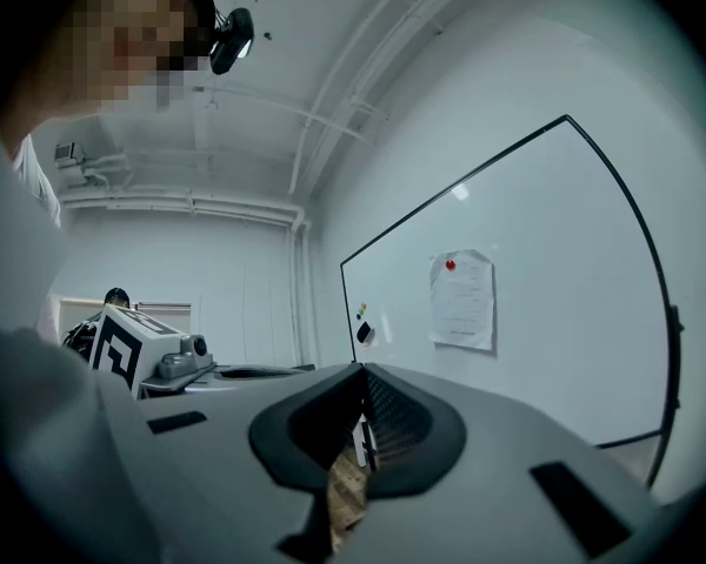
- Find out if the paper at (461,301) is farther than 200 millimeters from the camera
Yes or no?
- Yes
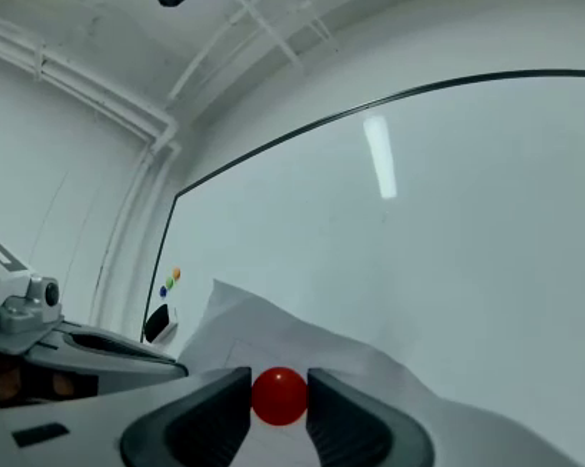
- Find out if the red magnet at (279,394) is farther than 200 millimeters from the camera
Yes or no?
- No
